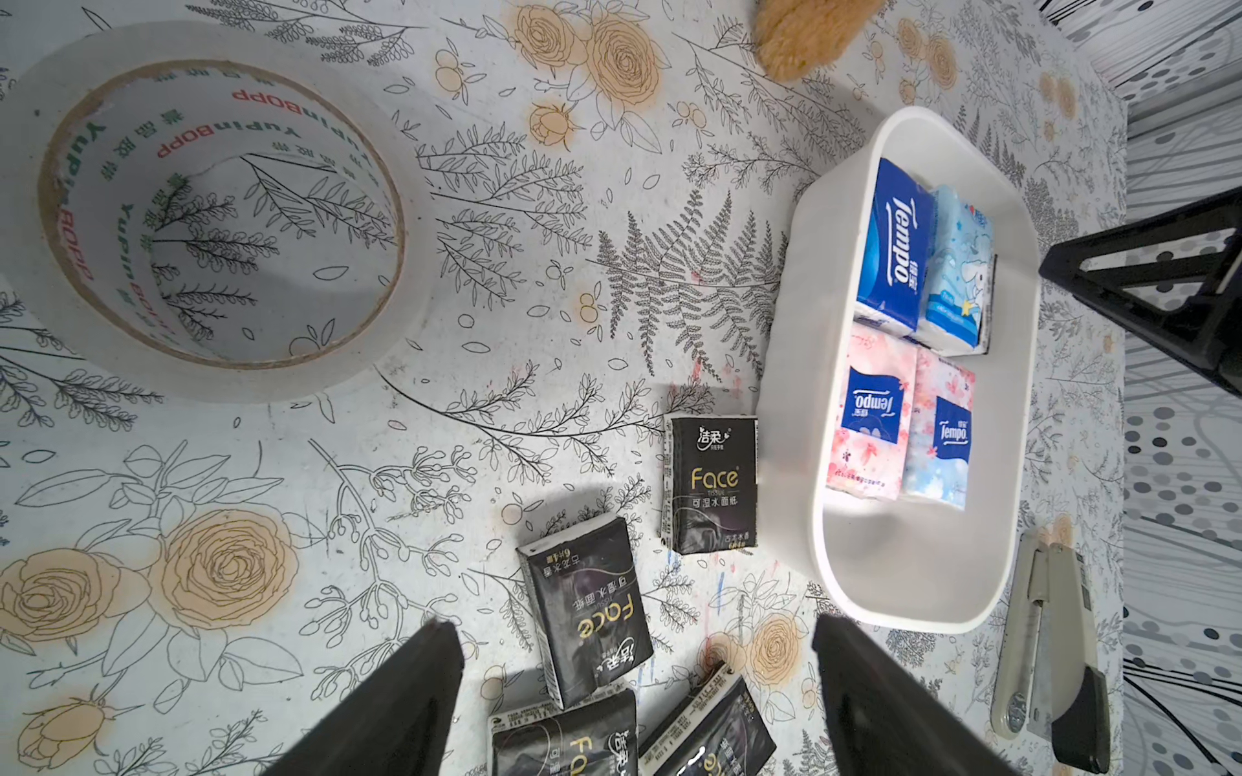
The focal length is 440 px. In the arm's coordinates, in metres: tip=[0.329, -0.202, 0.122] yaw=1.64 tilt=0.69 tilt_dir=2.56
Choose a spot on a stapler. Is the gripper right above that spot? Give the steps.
Stapler: at (1048, 637)
Spot straight below the gripper: (517, 525)
Offset right in the image ≈ 0.416 m
Offset up in the image ≈ -0.123 m
Image right, in the arm's axes = (cos(yaw), sin(yaw)) = (cos(1.64), sin(1.64)) = (-0.069, 0.998)
Image up, in the arm's axes = (-sin(yaw), cos(yaw)) = (-0.998, -0.069)
Move = offset right × image right + offset up × image up = 0.416 × (-0.069, 0.998) + (-0.123) × (-0.998, -0.069) = (0.094, 0.424) m
Target = tip + move = (0.329, -0.202) + (0.094, 0.424) = (0.423, 0.222) m
Length of the move = √(0.094² + 0.424²) = 0.434 m
Lined up (within 0.02 m)? 0.434 ≥ 0.02, so no
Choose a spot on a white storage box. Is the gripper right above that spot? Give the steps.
White storage box: at (908, 559)
Spot straight below the gripper: (517, 525)
Offset right in the image ≈ 0.251 m
Offset up in the image ≈ -0.043 m
Image right, in the arm's axes = (cos(yaw), sin(yaw)) = (cos(1.64), sin(1.64)) = (-0.069, 0.998)
Image up, in the arm's axes = (-sin(yaw), cos(yaw)) = (-0.998, -0.069)
Move = offset right × image right + offset up × image up = 0.251 × (-0.069, 0.998) + (-0.043) × (-0.998, -0.069) = (0.026, 0.253) m
Target = tip + move = (0.329, -0.202) + (0.026, 0.253) = (0.355, 0.051) m
Length of the move = √(0.026² + 0.253²) = 0.254 m
Lined up (within 0.02 m)? 0.254 ≥ 0.02, so no
